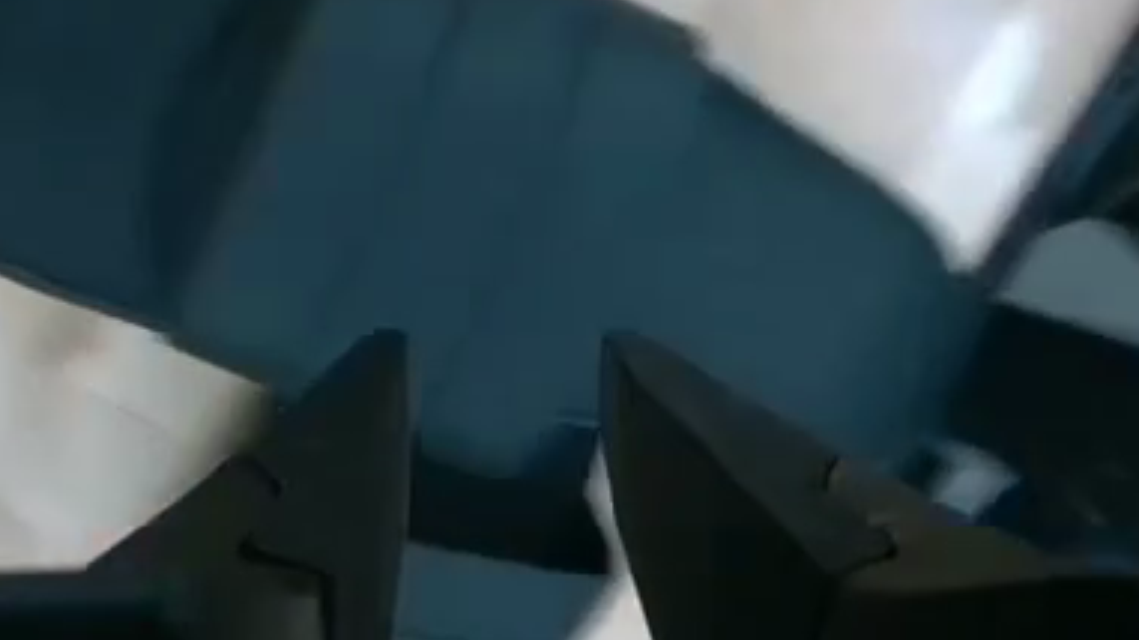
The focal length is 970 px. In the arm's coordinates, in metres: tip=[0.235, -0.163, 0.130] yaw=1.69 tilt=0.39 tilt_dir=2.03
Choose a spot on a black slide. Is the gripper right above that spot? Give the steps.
Black slide: at (291, 127)
Where the gripper would land: (366, 258)
Gap right in the image ≈ -0.011 m
Gap up in the image ≈ 0.023 m
Image right, in the arm's axes = (cos(yaw), sin(yaw)) = (cos(1.69), sin(1.69)) = (-0.119, 0.993)
Image up, in the arm's axes = (-sin(yaw), cos(yaw)) = (-0.993, -0.119)
Move = gap right * image right + gap up * image up = -0.011 * (-0.119, 0.993) + 0.023 * (-0.993, -0.119) = (-0.022, -0.014) m
Goal = tip + move = (0.235, -0.163) + (-0.022, -0.014) = (0.213, -0.177) m
Length of the move = sqrt((-0.022)^2 + (-0.014)^2) = 0.026 m
Lined up (within 0.02 m)? 0.026 >= 0.02, so no
